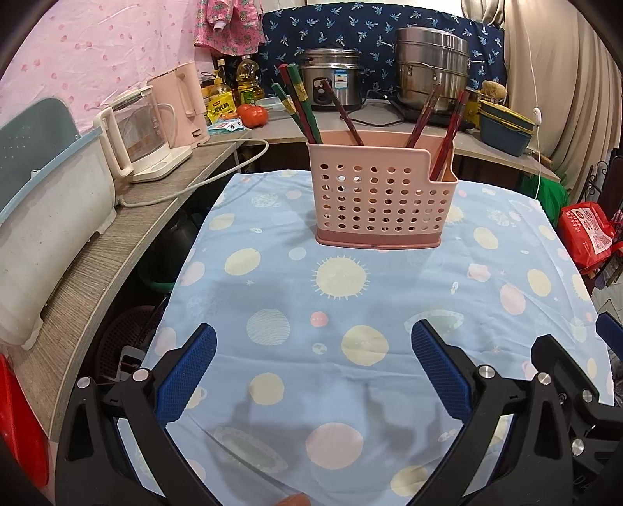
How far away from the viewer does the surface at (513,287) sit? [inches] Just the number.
10
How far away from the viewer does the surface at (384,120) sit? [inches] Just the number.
27
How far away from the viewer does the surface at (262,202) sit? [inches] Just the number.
17
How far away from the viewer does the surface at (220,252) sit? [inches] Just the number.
14
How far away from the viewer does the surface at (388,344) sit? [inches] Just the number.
9
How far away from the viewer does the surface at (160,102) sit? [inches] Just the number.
17
